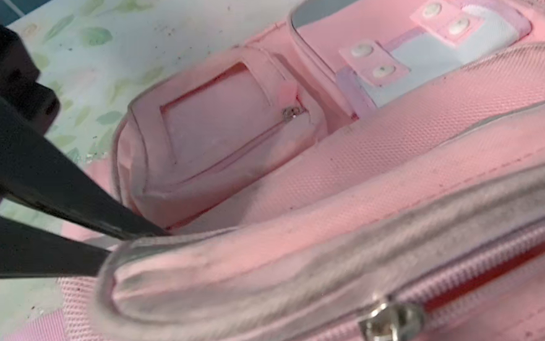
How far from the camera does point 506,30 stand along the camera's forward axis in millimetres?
243

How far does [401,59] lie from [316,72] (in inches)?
2.29

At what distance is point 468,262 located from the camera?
0.291 ft

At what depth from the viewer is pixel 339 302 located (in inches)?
3.72

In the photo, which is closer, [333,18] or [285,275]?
[285,275]

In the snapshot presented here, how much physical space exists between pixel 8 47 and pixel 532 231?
164 millimetres

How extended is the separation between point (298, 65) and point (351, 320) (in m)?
0.222

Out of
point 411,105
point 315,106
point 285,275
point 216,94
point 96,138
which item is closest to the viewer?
point 285,275

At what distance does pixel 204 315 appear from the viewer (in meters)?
0.104

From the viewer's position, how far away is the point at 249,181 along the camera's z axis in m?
0.253

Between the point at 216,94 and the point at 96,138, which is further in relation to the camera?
the point at 96,138

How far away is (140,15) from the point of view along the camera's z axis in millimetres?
537

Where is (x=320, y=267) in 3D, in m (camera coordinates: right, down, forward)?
(0.012, 0.021, 0.097)

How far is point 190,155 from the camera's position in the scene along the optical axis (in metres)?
0.280

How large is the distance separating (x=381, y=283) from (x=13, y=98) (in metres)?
0.150

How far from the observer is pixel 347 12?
0.316m

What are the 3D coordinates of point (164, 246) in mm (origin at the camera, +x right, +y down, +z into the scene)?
(-29, 21, 135)

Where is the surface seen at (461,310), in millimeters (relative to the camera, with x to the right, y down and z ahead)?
(46, 33, 95)

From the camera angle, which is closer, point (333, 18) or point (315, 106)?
point (315, 106)

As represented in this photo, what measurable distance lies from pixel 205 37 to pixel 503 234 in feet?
1.393

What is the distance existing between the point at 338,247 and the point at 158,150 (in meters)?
0.208

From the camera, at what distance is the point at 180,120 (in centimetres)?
30.5

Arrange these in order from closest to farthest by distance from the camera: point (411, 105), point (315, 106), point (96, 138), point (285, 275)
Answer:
point (285, 275) → point (411, 105) → point (315, 106) → point (96, 138)
